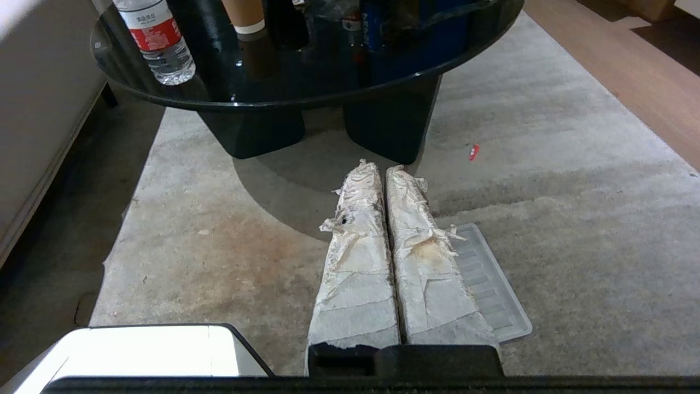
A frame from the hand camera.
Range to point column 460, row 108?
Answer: roughly 115.2 cm
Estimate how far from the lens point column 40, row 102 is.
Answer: roughly 88.0 cm
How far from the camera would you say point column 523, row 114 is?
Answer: roughly 110.5 cm
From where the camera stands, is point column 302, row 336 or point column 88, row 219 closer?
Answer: point column 302, row 336
